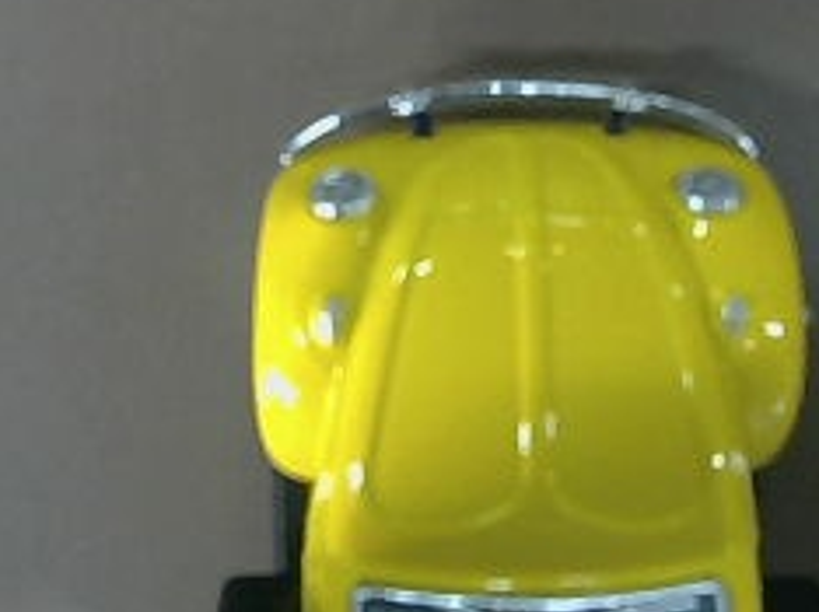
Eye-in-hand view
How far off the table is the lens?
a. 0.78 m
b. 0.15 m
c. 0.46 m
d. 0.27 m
b.

